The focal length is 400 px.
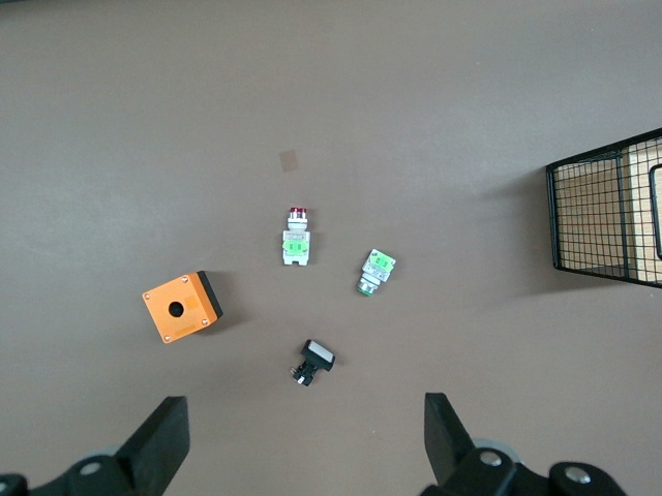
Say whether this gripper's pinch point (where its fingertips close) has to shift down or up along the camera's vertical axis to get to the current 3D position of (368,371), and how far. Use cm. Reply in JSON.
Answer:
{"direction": "down", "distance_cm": 12.1}

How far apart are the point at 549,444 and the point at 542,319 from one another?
0.198 metres

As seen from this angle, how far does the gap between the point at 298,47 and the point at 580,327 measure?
0.596 metres

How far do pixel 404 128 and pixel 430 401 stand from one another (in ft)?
1.687

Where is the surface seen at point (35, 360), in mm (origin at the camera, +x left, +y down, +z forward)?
(468, 169, 622)

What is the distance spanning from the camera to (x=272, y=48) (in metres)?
0.586

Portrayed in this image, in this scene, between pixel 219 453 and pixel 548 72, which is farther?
pixel 219 453

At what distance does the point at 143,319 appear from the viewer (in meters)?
0.616

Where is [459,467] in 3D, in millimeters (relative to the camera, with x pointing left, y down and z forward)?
(-33, 57, 105)

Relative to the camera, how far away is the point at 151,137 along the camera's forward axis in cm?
59.8

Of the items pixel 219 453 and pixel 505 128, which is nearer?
pixel 505 128

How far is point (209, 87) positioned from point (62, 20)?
0.779ft

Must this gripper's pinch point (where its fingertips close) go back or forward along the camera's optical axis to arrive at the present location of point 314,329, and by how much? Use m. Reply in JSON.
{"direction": "forward", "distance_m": 0.448}

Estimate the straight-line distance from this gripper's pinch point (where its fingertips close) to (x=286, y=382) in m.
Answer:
0.479

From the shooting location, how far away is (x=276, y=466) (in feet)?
2.057

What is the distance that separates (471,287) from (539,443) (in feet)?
0.882

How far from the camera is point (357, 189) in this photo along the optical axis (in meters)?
0.598

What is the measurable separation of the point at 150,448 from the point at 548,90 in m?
0.665

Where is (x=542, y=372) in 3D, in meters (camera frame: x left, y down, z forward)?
(-0.319, 0.184, 0.610)

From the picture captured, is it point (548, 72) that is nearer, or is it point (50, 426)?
point (548, 72)

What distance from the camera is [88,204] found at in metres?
0.605

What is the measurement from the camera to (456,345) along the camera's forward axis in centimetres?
61.0

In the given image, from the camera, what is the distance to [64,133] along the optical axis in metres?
0.599

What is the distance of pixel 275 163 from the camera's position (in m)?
0.597

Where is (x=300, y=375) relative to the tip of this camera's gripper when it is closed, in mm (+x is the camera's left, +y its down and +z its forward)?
(40, 122, 434)
